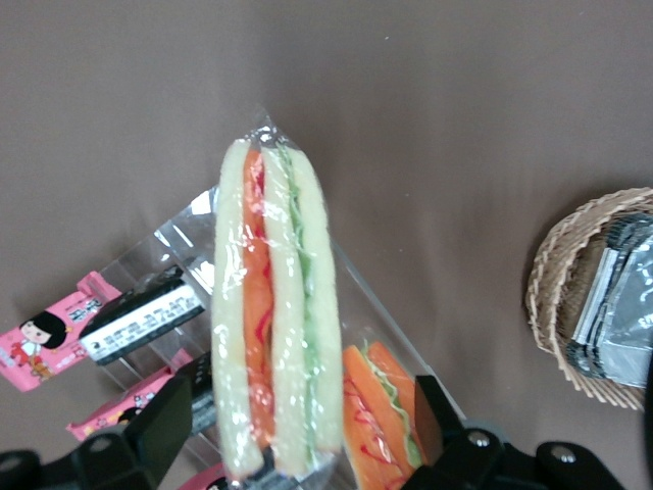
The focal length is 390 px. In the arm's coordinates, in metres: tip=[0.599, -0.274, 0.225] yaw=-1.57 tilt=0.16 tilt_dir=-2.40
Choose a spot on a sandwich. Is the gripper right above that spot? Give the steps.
Sandwich: pixel (273, 317)
Where the gripper would land: (306, 380)
Gap right in the image: about -0.011 m
Gap up in the image: about 0.024 m
Image right, in the arm's axes = (cos(yaw), sin(yaw)) = (cos(-1.57), sin(-1.57)) = (0.001, -1.000)
Image up, in the arm's axes = (-sin(yaw), cos(yaw)) = (1.000, 0.001)
Move = gap right * image right + gap up * image up = -0.011 * (0.001, -1.000) + 0.024 * (1.000, 0.001) = (0.024, 0.011) m
New position = tip + move = (0.599, -0.274) + (0.024, 0.011) = (0.623, -0.263) m
Length of the move = sqrt(0.024^2 + 0.011^2) = 0.026 m
Lined up (within 0.02 m)? 0.026 >= 0.02, so no
